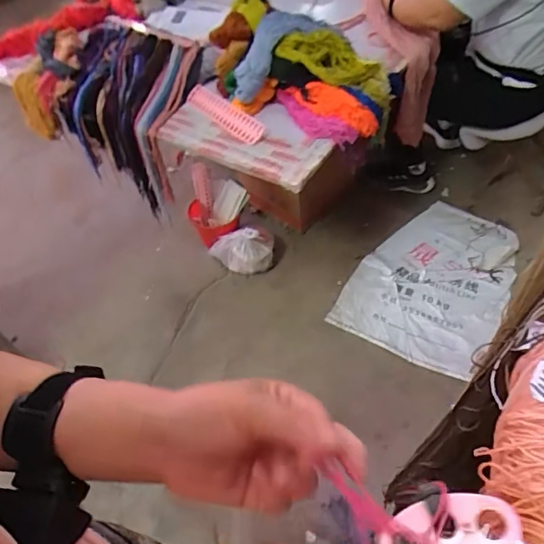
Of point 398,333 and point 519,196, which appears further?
point 519,196

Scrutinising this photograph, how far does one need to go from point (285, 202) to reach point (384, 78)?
0.705m

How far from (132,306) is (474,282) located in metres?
1.225

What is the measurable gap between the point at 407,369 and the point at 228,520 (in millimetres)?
645

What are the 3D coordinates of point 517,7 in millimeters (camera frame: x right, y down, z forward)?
(574, -618, 1116)

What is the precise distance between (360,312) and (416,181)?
0.670 metres

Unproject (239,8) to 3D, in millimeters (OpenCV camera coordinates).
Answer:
(-80, -654, 1188)

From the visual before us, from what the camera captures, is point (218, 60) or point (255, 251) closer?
point (218, 60)

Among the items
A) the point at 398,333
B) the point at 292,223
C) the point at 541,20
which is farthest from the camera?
the point at 292,223

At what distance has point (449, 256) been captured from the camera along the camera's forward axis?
1638mm

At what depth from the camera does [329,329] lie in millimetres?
1553

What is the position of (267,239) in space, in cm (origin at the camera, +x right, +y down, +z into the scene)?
(-1.7, -10.9, 163.0)

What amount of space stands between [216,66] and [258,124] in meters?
0.246

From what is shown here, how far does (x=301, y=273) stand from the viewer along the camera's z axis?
5.516ft

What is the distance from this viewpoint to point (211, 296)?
1736 mm

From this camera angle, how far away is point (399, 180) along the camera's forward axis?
1.921 m

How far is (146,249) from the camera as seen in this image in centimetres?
186.1

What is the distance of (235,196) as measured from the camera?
67.23 inches

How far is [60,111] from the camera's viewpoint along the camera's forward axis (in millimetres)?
1384

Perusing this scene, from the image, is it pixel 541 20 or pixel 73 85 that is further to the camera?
pixel 73 85

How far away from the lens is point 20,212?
202.1 cm

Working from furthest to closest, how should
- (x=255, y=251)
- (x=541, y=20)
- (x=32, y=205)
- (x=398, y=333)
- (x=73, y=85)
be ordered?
(x=32, y=205), (x=255, y=251), (x=398, y=333), (x=73, y=85), (x=541, y=20)

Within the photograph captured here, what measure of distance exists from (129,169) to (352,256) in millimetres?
789
